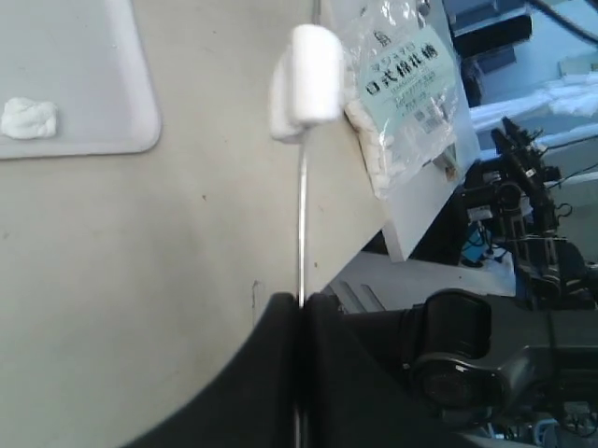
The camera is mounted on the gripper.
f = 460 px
What's the camera's distance to the tray @ [131, 92]? Answer in a sentence.
The camera sees the tray @ [131, 92] at a depth of 35 cm.
What's the camera's distance to the surface at [538, 45]? Answer in a sentence.
The camera sees the surface at [538, 45] at a depth of 474 cm.
What's the camera's distance to the surface at [476, 246]? Answer in a sentence.
The camera sees the surface at [476, 246] at a depth of 149 cm.
